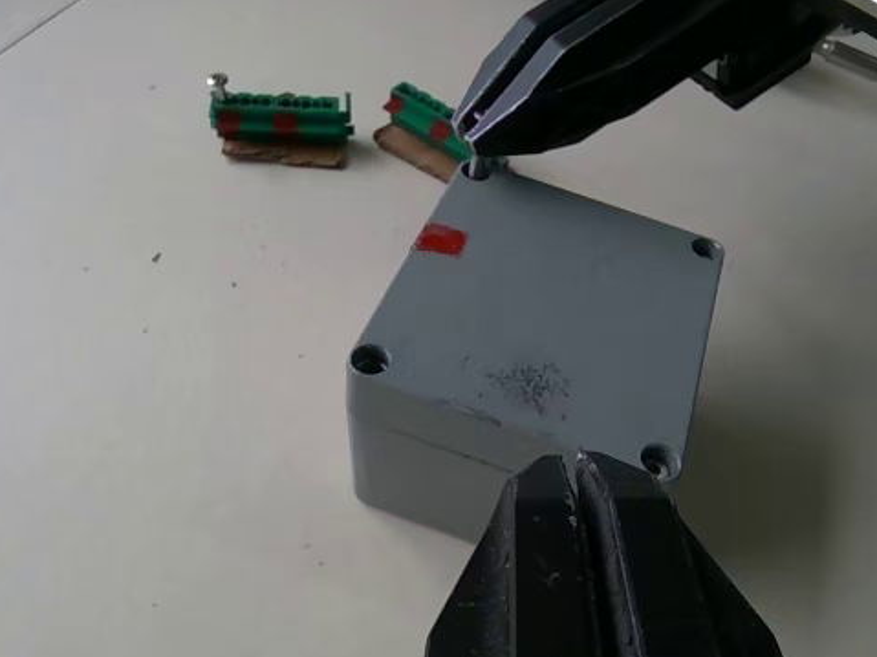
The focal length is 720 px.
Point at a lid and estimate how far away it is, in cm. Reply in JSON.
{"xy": [541, 339], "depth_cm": 16.0}
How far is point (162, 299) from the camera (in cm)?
22.1
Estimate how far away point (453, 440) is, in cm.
15.6
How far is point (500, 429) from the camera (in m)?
0.15
